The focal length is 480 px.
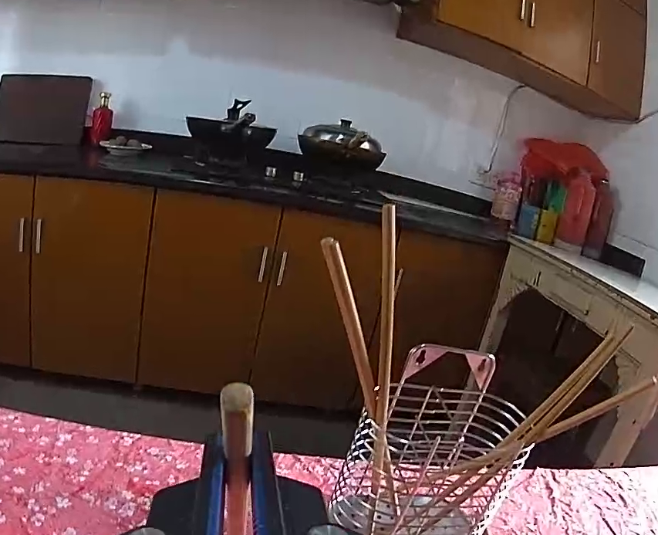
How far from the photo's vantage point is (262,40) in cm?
180.0

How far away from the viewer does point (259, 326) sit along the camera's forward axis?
4.992 feet

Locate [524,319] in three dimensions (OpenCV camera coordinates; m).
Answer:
(0.737, 0.170, 1.666)

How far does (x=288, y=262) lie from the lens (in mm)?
1480

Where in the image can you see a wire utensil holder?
(426, 474)

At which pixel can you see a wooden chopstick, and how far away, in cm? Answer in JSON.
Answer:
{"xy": [237, 435], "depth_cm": 10.7}

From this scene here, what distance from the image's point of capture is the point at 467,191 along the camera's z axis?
2152mm

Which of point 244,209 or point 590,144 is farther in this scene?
point 590,144

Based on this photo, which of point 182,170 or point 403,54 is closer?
point 182,170

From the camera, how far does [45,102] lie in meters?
1.60

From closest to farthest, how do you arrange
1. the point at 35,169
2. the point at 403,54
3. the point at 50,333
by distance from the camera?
the point at 35,169
the point at 50,333
the point at 403,54

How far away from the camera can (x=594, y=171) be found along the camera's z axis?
1.97 metres

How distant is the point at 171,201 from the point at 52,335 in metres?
0.61

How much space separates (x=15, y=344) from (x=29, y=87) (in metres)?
1.06

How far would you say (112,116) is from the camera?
1696mm

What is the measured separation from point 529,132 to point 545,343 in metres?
1.03

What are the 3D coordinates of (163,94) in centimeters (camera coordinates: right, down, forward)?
(-63.8, -72.1, 177.0)

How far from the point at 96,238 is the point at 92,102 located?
0.76 m

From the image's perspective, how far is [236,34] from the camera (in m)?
1.77
